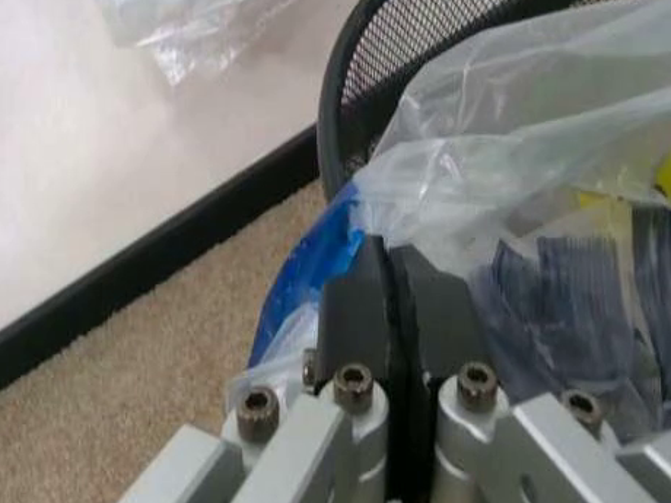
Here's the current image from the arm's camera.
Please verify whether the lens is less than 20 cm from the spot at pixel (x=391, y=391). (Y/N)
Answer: Y
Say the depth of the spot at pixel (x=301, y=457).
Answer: 7.3 cm
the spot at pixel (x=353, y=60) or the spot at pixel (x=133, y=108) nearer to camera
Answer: the spot at pixel (x=353, y=60)
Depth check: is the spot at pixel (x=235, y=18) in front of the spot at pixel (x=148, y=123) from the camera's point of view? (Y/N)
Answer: Y
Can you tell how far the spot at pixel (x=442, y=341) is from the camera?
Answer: 10.1 cm
